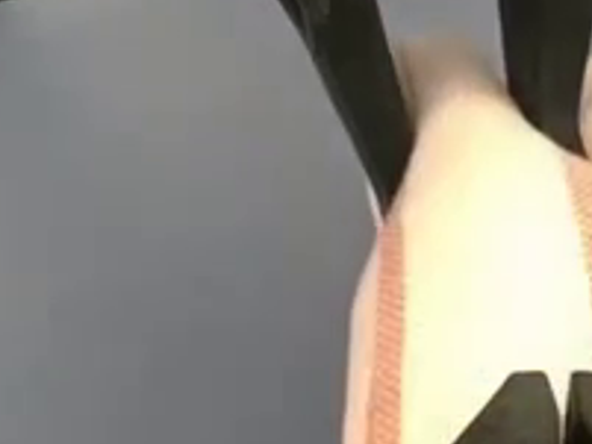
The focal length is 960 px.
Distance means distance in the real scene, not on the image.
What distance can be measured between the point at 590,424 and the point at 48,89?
0.292m

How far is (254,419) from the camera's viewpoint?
191 millimetres

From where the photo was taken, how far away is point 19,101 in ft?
1.134

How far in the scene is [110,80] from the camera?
339 millimetres

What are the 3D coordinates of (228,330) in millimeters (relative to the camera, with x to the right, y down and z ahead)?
(-14, 24, 214)

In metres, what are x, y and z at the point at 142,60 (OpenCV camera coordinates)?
(-0.051, -0.056, 0.347)

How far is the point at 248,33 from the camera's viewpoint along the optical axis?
1.121ft

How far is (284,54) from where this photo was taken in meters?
0.321

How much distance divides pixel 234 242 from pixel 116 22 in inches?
6.87

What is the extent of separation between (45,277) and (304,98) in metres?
0.091

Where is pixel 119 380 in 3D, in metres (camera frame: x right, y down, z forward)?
(-0.037, 0.034, 0.214)

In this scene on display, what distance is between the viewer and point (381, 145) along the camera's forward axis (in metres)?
0.163

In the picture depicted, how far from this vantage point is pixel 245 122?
0.951 feet

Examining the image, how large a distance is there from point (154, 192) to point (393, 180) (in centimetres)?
12.1

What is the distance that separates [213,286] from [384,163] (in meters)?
0.078

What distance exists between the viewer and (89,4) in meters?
0.409

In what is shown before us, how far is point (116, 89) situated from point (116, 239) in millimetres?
89

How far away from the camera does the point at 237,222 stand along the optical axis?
0.812ft
